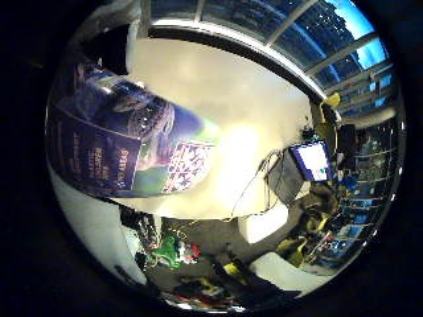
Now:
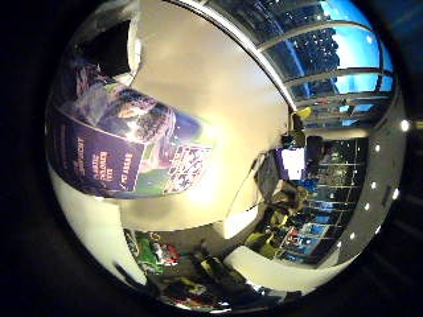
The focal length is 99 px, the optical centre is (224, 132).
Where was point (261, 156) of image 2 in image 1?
[271, 156]
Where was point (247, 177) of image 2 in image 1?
[254, 179]
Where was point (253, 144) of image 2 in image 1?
[258, 144]
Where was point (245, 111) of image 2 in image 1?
[243, 113]
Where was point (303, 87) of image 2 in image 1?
[328, 72]
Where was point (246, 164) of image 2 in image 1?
[253, 164]
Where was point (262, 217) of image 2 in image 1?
[297, 222]
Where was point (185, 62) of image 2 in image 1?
[178, 86]
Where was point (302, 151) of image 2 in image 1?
[320, 146]
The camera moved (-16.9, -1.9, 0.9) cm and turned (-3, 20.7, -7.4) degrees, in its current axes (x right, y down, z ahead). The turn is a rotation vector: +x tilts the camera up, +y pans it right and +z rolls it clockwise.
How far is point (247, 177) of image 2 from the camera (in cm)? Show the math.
In image 1: (254, 179)
Lens distortion: too large to triangulate
Depth by eye ≈ 47.1 cm
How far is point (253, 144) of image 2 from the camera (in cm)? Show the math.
In image 1: (258, 144)
Lens distortion: small
Without the rotation = (258, 144) rotated by (3, -20.7, 7.4) degrees = (220, 140)
Parallax in x = 220 - 253 = -33 px
Pixels from centre = 220 - 224 = -4 px
Depth = (focal length · move right - pixels from centre · move ahead) / parallax = (99 · (-16.9) - (-4) · 0.9) / (-33) = (-1673.1 - (-3.6)) / (-33) = -1669.5 / (-33) = 50.6 cm
